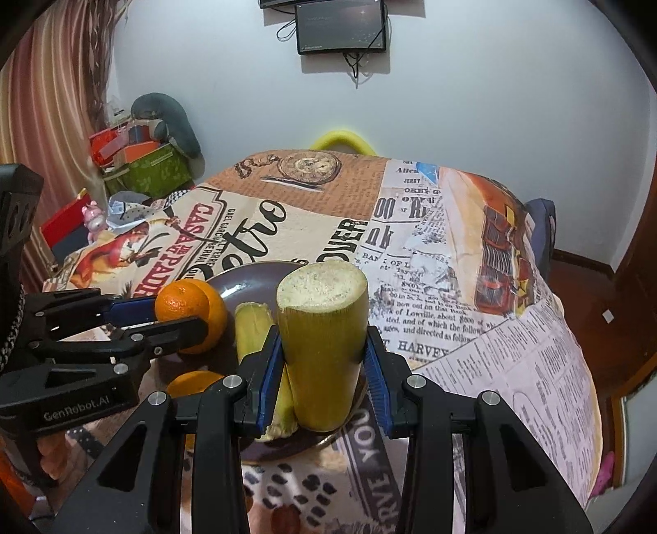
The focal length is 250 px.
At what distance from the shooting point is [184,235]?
0.358m

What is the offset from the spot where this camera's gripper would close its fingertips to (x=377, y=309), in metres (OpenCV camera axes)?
(0.055, 0.001, 0.115)

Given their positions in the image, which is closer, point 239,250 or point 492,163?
point 239,250

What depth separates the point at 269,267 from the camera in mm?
257

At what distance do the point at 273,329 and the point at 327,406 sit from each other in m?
0.052

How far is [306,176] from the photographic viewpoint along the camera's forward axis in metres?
0.462

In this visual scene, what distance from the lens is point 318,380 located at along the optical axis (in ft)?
0.347

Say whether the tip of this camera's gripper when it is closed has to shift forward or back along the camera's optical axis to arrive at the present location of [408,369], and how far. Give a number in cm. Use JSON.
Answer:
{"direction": "back", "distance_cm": 4.5}

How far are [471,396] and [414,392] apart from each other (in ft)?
0.490

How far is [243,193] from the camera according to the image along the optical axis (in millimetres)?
429

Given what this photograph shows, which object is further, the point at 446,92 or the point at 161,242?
the point at 446,92

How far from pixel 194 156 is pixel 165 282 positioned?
1.380 metres

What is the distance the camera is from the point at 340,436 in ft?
0.519

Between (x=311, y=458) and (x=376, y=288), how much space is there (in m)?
0.182

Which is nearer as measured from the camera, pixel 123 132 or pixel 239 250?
pixel 239 250

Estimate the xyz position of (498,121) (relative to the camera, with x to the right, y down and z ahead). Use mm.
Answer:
(819, -696, 803)

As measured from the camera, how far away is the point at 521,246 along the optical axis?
0.329 m

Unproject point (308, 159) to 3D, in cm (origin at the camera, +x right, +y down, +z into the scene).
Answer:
(-2.5, -24.0, 50.4)

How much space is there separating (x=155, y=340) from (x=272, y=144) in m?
1.336

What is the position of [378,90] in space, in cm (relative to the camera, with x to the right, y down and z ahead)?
(25.8, -81.5, 90.9)

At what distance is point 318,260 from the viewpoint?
308 millimetres

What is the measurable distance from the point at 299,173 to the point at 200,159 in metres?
1.258

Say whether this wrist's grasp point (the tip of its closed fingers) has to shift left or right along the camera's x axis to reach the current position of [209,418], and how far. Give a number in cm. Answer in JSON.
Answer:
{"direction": "left", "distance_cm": 3.2}

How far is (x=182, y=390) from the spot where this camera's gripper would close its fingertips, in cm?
10.2

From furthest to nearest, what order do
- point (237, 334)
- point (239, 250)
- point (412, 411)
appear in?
point (239, 250)
point (237, 334)
point (412, 411)

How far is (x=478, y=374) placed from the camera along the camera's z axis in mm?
177

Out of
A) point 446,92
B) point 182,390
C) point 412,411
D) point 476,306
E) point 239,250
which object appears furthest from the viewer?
point 446,92
